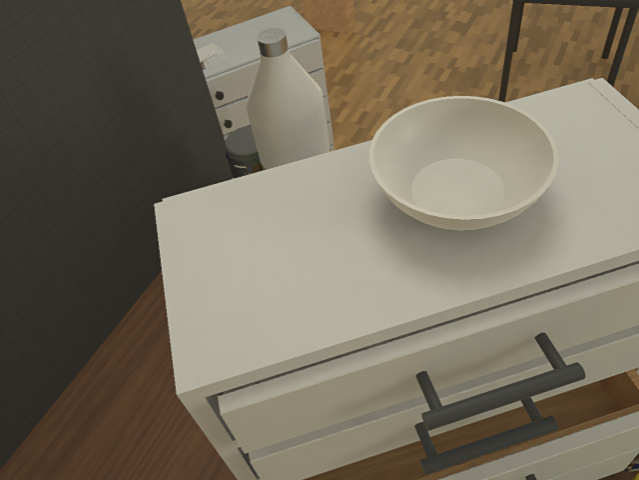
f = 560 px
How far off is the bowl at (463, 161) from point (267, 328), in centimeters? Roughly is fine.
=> Around 19 cm.
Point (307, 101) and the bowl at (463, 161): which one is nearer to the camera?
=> The bowl at (463, 161).
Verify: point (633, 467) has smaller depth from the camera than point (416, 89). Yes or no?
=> Yes.
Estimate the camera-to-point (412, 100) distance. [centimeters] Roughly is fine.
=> Around 240 cm.
